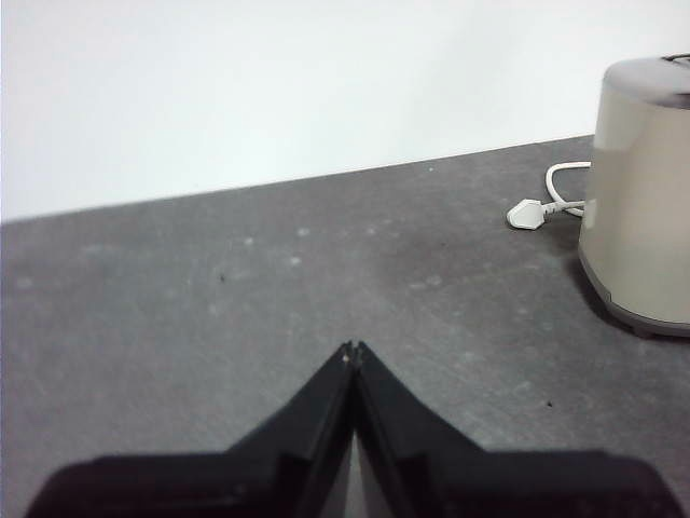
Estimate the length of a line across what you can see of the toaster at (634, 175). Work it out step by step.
Real span ≈ 19.5 cm
Edge pixels: (634, 59), (634, 329)
Span in pixels = 329 - 59 = 270 px
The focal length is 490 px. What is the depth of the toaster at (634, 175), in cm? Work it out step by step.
Depth = focal length * real span / span in pixels = 490 * 19.5 / 270 = 35.4 cm
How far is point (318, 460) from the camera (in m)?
0.078
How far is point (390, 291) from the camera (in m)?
0.446
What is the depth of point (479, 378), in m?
0.342
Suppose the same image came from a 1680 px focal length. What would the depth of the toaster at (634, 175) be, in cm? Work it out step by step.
Depth = focal length * real span / span in pixels = 1680 * 19.5 / 270 = 121.3 cm
